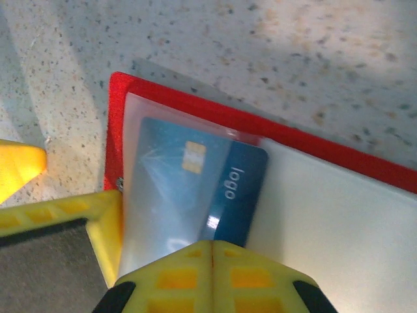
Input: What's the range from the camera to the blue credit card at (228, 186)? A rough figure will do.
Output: 4 inches, roughly.
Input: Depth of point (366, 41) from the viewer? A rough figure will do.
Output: 3 inches.
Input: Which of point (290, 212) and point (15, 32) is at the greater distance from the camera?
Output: Point (15, 32) is more distant.
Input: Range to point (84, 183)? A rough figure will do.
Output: 6 inches, roughly.
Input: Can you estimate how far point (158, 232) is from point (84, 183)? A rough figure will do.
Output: I'd say 3 inches.
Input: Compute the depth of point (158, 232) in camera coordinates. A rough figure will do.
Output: 4 inches or so.
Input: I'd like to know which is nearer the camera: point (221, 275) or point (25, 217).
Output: Looks like point (221, 275).
